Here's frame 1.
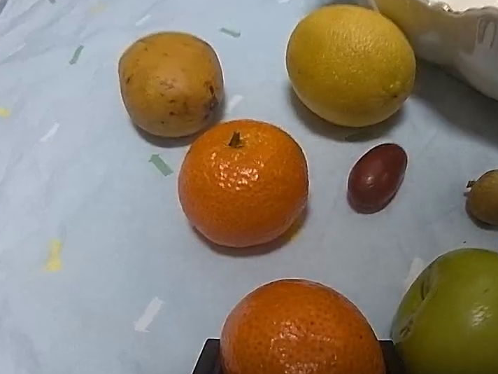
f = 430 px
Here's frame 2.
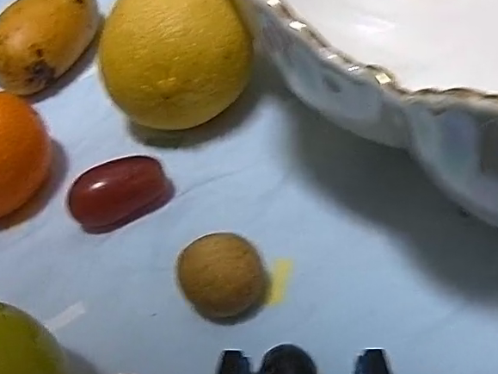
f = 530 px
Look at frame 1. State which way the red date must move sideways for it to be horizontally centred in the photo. left
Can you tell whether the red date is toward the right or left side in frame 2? left
